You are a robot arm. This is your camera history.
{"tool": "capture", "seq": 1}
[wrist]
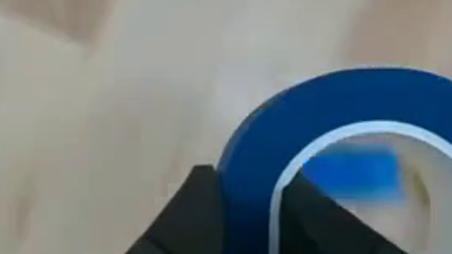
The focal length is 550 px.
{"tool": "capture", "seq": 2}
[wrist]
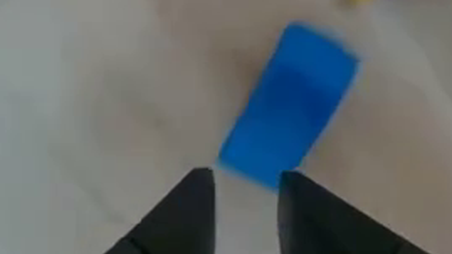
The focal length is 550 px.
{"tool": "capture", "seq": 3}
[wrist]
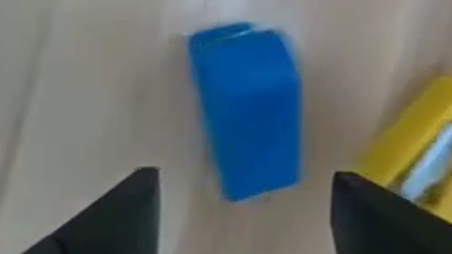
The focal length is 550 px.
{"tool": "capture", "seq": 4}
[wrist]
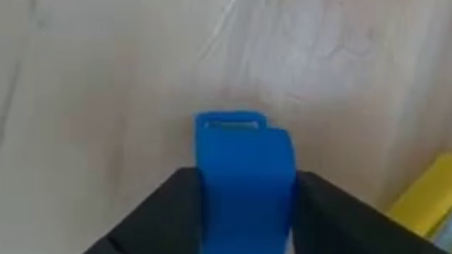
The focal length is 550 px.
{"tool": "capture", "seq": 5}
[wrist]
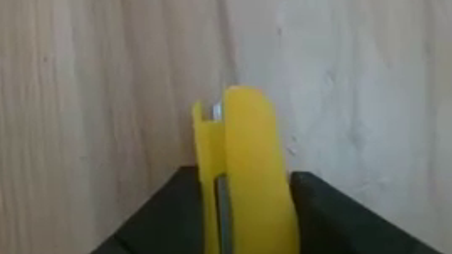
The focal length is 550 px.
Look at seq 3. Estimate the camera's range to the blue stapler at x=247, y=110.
approx. 11.7 centimeters

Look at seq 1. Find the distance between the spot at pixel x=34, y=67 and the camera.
approx. 19.0 centimeters

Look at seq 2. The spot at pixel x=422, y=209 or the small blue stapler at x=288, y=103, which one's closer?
the small blue stapler at x=288, y=103

